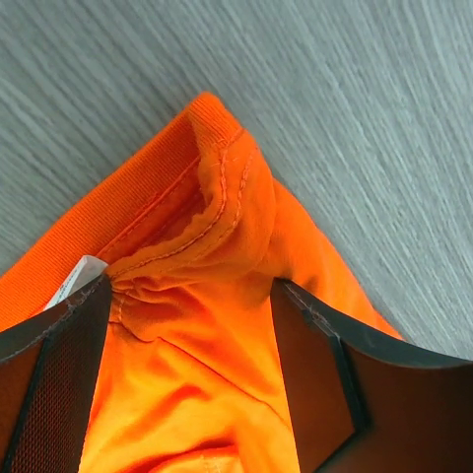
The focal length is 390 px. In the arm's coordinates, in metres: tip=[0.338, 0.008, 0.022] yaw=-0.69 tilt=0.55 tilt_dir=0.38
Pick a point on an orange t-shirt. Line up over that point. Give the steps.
Orange t-shirt: at (195, 227)
Where the gripper would land: (193, 286)
Error right in the picture ≈ -0.002 m
Error up in the picture ≈ 0.027 m
Picture right, in the arm's axes = (cos(yaw), sin(yaw)) = (cos(-0.69), sin(-0.69)) = (0.771, -0.637)
Picture up, in the arm's axes = (-sin(yaw), cos(yaw)) = (0.637, 0.771)
Move = error right * picture right + error up * picture up = -0.002 * (0.771, -0.637) + 0.027 * (0.637, 0.771) = (0.016, 0.022) m
Target = tip + move = (0.338, 0.008) + (0.016, 0.022) = (0.354, 0.030) m
Distance to move = sqrt(0.016^2 + 0.022^2) = 0.027 m
Lined up before the move (within 0.02 m)? 0.027 >= 0.02, so no
